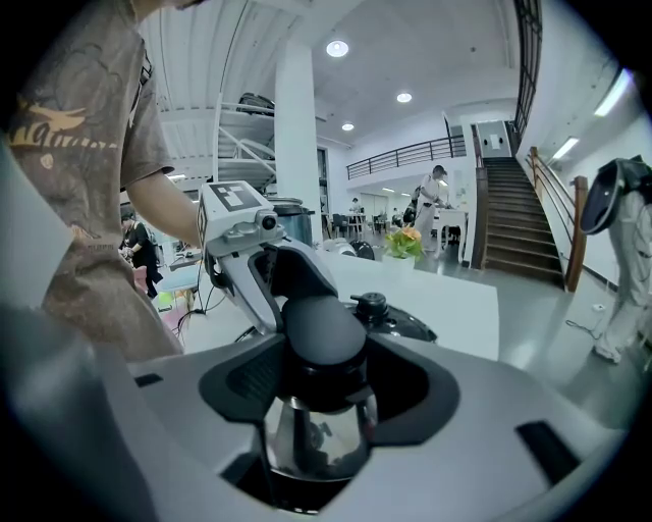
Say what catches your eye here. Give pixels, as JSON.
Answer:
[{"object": "knob", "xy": [371, 304]}]

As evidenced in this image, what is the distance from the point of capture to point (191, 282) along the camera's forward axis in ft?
2.302

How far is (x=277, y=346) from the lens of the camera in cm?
7.9

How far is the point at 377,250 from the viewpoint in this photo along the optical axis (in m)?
3.034

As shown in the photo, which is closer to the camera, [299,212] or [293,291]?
[293,291]

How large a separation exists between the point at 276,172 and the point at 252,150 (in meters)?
0.366

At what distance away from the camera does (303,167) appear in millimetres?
989

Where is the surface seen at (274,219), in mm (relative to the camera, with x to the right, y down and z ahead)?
(-64, -47, 182)

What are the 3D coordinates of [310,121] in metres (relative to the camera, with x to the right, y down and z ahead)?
(-0.118, -1.022, 0.929)

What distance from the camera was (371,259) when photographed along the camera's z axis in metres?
1.587

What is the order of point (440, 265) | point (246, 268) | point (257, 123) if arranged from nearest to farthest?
1. point (246, 268)
2. point (257, 123)
3. point (440, 265)

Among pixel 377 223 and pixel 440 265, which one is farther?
pixel 377 223

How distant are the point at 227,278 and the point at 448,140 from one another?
7.385m

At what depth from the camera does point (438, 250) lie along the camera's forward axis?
205.5 centimetres

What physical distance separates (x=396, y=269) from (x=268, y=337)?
371mm

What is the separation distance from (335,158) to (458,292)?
305.09 inches

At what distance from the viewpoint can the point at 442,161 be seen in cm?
414.7

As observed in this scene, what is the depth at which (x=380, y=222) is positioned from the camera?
6182 millimetres
